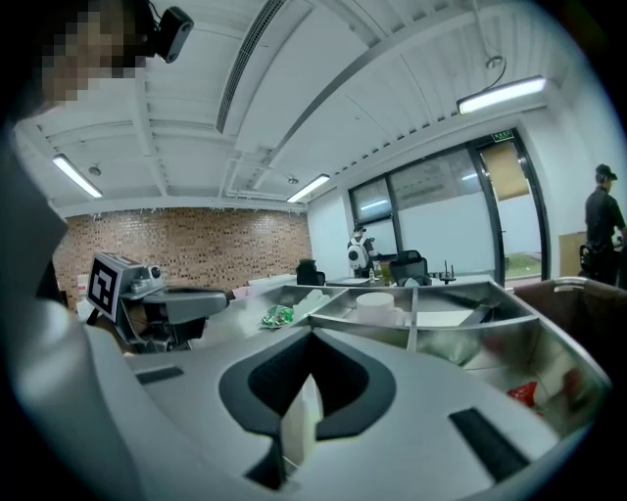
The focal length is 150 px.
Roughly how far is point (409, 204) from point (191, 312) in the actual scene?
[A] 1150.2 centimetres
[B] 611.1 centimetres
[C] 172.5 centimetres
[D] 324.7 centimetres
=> D
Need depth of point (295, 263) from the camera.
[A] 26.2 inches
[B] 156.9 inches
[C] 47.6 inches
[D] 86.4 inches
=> B
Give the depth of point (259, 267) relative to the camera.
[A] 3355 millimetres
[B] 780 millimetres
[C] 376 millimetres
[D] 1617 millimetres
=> A
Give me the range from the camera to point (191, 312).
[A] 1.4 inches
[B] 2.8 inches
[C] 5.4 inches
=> C
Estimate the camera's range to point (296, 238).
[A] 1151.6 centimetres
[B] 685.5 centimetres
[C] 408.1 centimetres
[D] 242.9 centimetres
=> C
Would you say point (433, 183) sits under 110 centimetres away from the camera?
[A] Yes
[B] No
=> B
